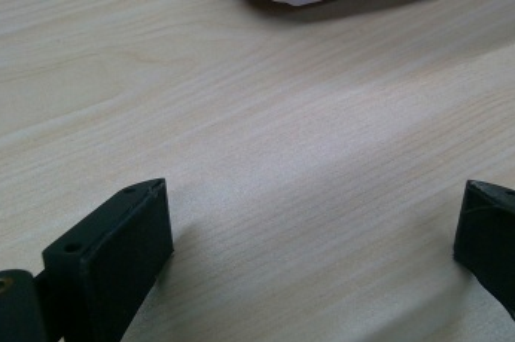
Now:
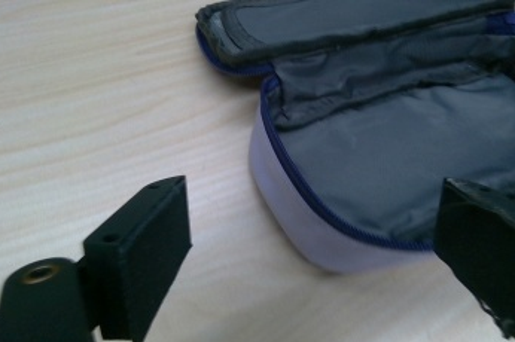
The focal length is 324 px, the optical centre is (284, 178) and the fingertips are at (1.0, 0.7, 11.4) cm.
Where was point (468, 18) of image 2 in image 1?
out of view
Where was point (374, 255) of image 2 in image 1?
out of view
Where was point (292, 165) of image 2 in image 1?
out of view
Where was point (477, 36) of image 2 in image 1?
out of view
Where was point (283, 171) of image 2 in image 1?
out of view
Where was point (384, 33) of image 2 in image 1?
out of view
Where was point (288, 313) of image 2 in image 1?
[236, 58]
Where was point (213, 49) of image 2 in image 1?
out of view
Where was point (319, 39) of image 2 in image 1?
out of view
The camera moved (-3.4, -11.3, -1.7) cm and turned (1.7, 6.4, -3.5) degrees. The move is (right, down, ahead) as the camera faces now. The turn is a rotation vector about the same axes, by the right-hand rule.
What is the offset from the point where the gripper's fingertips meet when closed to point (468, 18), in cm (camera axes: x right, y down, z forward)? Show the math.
Same point in image 1: out of view, so can't triangulate
Depth by eye: about 23.7 cm
Right of the camera: about 13.6 cm
Down from the camera: about -11.9 cm
Offset = (right, down, depth) - fingertips = (13.6, -11.9, 23.7) - (1.0, 0.7, 11.4) = (12.6, -12.6, 12.3) cm
Would the fingertips close on that exact spot? no
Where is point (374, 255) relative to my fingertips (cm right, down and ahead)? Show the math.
Same point in image 1: out of view, so can't triangulate
Depth by eye: about 14.3 cm
Right of the camera = (x - centre x) * depth / focal length = (374 - 284) * 14.3 / 324 = 4.0 cm
Down from the camera = (y - centre y) * depth / focal length = (255 - 178) * 14.3 / 324 = 3.4 cm
Offset = (right, down, depth) - fingertips = (4.0, 3.4, 14.3) - (1.0, 0.7, 11.4) = (3.0, 2.7, 2.9) cm
Would the fingertips close on that exact spot? no
